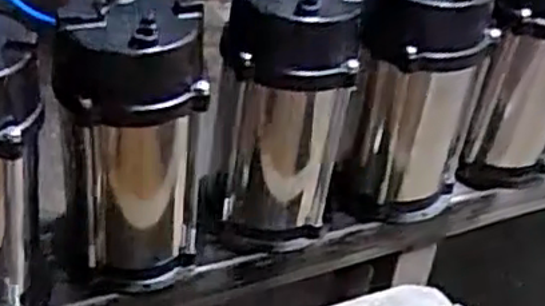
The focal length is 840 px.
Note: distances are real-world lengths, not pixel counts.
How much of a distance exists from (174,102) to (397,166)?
303 mm

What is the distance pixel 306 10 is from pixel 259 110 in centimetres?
10.0

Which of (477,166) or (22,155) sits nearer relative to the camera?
(22,155)

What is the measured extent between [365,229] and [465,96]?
0.544 feet

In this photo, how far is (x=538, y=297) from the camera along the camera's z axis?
204.8 cm

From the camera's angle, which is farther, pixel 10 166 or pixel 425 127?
pixel 425 127

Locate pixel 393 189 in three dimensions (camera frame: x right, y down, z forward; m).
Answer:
(0.124, 0.037, 0.878)

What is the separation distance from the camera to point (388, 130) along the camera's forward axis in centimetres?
81.7

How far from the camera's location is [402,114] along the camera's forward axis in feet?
2.65

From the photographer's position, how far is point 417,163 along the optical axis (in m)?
0.87

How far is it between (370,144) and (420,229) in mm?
141

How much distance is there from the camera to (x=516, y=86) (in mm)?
865

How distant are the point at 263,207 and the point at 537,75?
0.31m

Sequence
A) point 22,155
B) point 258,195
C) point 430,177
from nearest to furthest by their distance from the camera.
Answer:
point 22,155 < point 258,195 < point 430,177

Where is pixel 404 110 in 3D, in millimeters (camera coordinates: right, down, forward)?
(123, -40, 803)

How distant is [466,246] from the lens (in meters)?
2.04

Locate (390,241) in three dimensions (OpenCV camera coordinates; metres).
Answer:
(0.126, 0.095, 0.911)

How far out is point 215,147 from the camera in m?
0.78

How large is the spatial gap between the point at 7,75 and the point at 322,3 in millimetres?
264

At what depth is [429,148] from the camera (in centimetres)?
86.3

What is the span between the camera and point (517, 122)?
902 millimetres

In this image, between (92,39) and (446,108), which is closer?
(92,39)

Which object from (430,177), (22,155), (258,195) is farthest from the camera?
(430,177)
